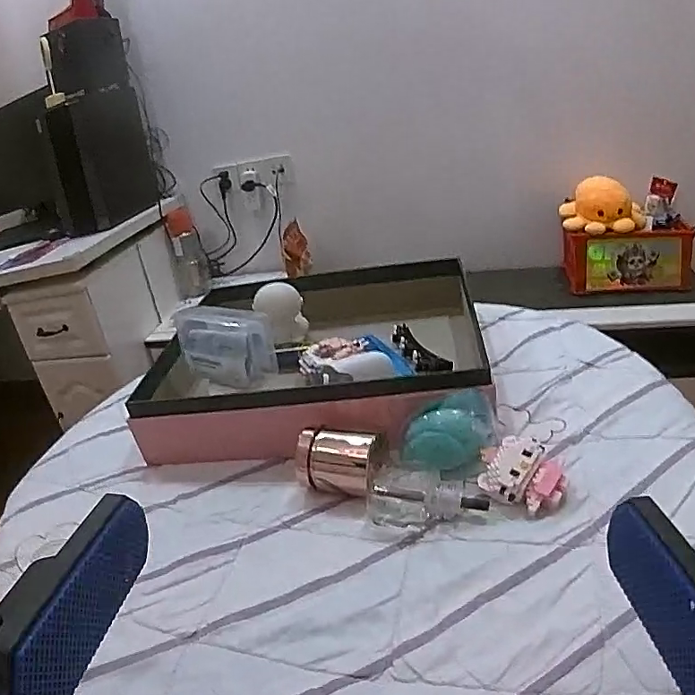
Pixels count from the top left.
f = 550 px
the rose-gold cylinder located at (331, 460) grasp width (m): 0.06
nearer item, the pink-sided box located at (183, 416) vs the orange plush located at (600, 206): pink-sided box
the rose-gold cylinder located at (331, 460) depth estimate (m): 0.35
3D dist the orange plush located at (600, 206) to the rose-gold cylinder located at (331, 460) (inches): 43
